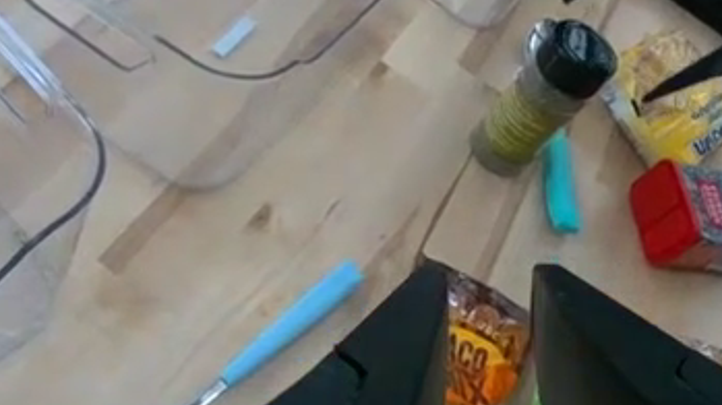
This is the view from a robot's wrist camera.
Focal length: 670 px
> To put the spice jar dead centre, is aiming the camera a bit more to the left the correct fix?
no
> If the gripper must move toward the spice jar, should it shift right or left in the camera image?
right
